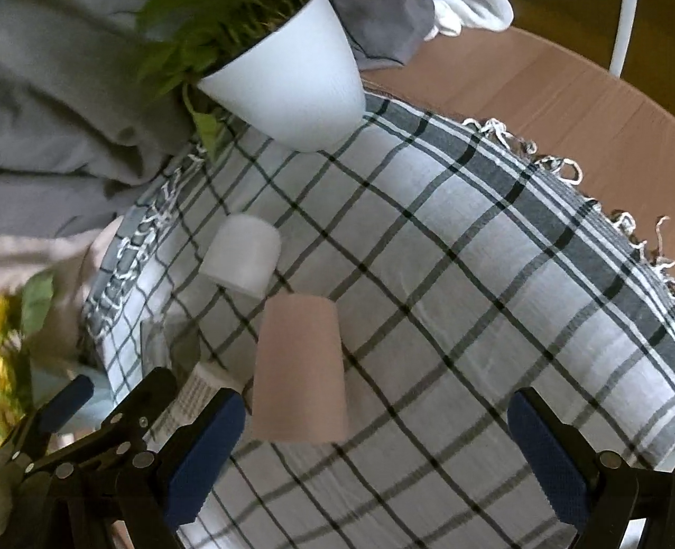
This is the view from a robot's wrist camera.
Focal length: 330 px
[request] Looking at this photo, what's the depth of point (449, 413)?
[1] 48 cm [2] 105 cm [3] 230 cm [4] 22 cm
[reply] 4
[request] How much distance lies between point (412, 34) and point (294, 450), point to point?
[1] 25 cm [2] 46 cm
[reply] 2
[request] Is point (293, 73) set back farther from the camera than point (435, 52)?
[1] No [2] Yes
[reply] 1
